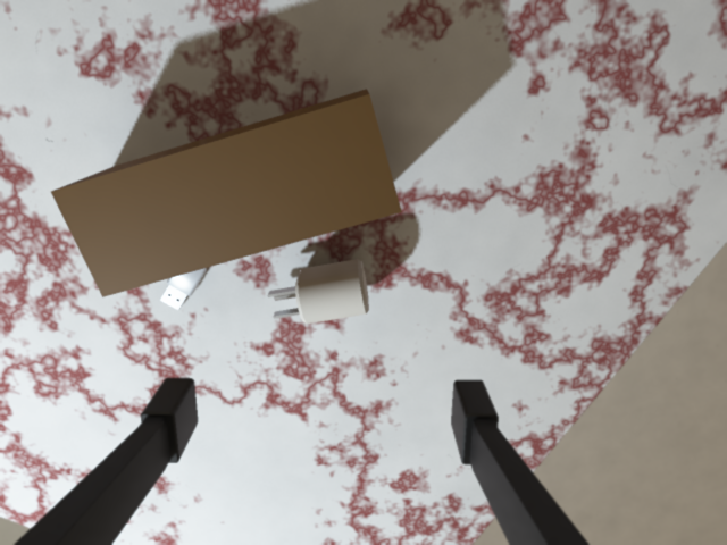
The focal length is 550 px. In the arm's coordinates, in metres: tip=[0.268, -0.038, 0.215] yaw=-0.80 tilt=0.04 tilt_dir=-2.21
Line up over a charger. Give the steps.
Charger: pixel (326, 292)
Where the gripper would land: (339, 248)
Offset right in the image ≈ -0.006 m
Offset up in the image ≈ -0.012 m
Image right, in the arm's axes = (cos(yaw), sin(yaw)) = (cos(-0.80), sin(-0.80)) = (0.697, -0.717)
Image up, in the arm's axes = (-sin(yaw), cos(yaw)) = (0.717, 0.697)
Move = offset right × image right + offset up × image up = -0.006 × (0.697, -0.717) + (-0.012) × (0.717, 0.697) = (-0.013, -0.004) m
Goal = tip + move = (0.268, -0.038) + (-0.013, -0.004) = (0.255, -0.042) m
Length of the move = √((-0.013)² + (-0.004)²) = 0.014 m
Lined up before the move (within 0.02 m)? 0.014 < 0.02, so yes
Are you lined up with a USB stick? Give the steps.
USB stick: pixel (182, 287)
Where the gripper would land: (339, 248)
Offset right in the image ≈ -0.089 m
Offset up in the image ≈ -0.021 m
Image right, in the arm's axes = (cos(yaw), sin(yaw)) = (cos(-0.80), sin(-0.80)) = (0.697, -0.717)
Image up, in the arm's axes = (-sin(yaw), cos(yaw)) = (0.717, 0.697)
Move = offset right × image right + offset up × image up = -0.089 × (0.697, -0.717) + (-0.021) × (0.717, 0.697) = (-0.077, 0.049) m
Goal = tip + move = (0.268, -0.038) + (-0.077, 0.049) = (0.191, 0.011) m
Length of the move = √((-0.077)² + 0.049²) = 0.091 m
Lined up (within 0.02 m)? 0.091 ≥ 0.02, so no
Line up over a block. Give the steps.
Block: pixel (232, 194)
Where the gripper would land: (339, 248)
Offset right in the image ≈ -0.044 m
Offset up in the image ≈ 0.045 m
Image right, in the arm's axes = (cos(yaw), sin(yaw)) = (cos(-0.80), sin(-0.80)) = (0.697, -0.717)
Image up, in the arm's axes = (-sin(yaw), cos(yaw)) = (0.717, 0.697)
Move = offset right × image right + offset up × image up = -0.044 × (0.697, -0.717) + 0.045 × (0.717, 0.697) = (0.002, 0.063) m
Goal = tip + move = (0.268, -0.038) + (0.002, 0.063) = (0.270, 0.025) m
Length of the move = √(0.002² + 0.063²) = 0.063 m
Lined up before the move (within 0.02 m)? 0.063 ≥ 0.02, so no
